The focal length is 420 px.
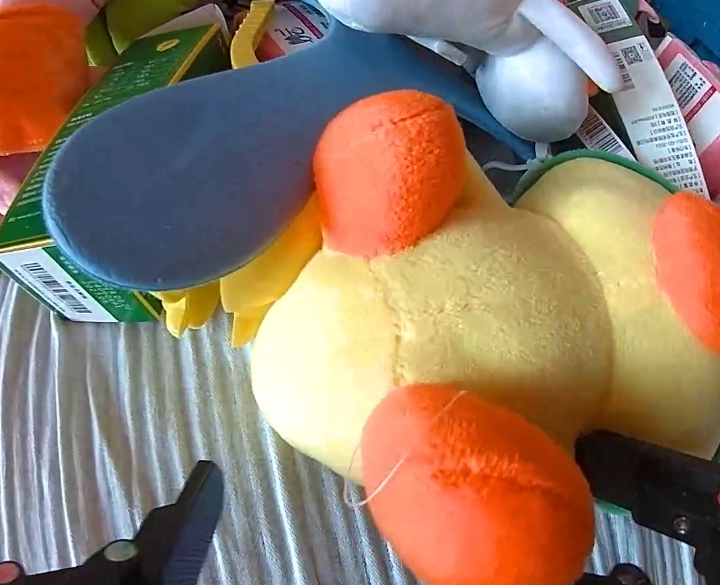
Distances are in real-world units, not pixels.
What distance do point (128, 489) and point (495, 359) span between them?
120mm

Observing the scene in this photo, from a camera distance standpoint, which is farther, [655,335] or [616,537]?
[616,537]

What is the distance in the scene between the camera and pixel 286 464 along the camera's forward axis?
0.124 metres

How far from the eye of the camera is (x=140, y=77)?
13.9cm

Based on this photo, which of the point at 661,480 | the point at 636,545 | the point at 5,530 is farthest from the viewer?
the point at 636,545

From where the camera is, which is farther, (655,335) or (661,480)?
(655,335)

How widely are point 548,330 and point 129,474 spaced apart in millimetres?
133

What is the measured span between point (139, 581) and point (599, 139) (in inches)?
8.68

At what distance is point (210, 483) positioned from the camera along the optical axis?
0.319 ft

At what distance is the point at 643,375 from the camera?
9.4 cm

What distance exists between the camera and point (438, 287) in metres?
0.090

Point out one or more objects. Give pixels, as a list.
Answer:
- orange dress (0, 85)
- green box (38, 204)

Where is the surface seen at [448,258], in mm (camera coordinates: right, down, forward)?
(20, -8, 92)

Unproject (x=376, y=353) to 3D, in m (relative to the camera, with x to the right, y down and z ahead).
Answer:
(0.003, 0.013, 0.086)

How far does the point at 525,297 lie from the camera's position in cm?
9.0

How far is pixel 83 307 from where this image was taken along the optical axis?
12.7 cm

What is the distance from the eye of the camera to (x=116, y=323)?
0.139 meters

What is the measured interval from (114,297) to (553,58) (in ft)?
0.563
